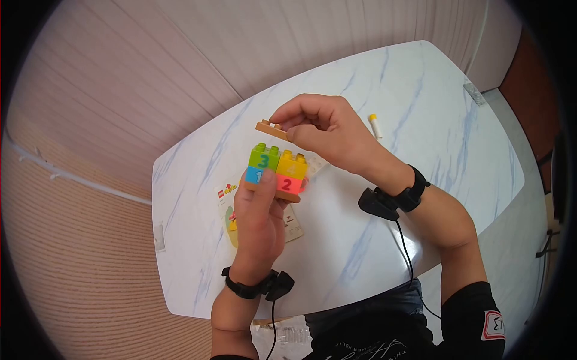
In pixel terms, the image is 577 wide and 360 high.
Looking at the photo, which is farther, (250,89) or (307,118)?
(250,89)

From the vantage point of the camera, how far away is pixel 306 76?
48.1cm

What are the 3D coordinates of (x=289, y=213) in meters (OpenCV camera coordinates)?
(0.013, 0.075, 0.383)

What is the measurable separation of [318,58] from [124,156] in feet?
2.872

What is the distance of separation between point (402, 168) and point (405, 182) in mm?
17

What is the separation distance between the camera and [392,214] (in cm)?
23.9

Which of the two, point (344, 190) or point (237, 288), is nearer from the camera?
point (237, 288)

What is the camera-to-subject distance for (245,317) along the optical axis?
26.4 centimetres

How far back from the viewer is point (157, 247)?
49.2 cm

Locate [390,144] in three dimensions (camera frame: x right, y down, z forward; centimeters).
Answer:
(23.1, -7.1, 34.6)

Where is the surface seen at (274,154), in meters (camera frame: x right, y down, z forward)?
(-0.010, -0.025, 0.203)

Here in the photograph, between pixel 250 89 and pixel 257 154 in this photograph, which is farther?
pixel 250 89

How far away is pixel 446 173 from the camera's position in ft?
0.908

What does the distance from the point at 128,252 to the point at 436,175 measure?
1.176 meters

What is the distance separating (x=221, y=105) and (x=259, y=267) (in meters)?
0.513

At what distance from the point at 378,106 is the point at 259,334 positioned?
4.575ft

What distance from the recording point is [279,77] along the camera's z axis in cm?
52.4

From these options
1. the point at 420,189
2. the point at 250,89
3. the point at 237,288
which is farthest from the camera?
the point at 250,89

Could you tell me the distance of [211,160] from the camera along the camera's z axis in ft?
1.648

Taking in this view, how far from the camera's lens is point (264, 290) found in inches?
9.68

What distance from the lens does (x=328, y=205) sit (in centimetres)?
36.0

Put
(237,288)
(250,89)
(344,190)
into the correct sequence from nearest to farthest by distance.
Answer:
(237,288) < (344,190) < (250,89)

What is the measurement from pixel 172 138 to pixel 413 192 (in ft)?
2.542
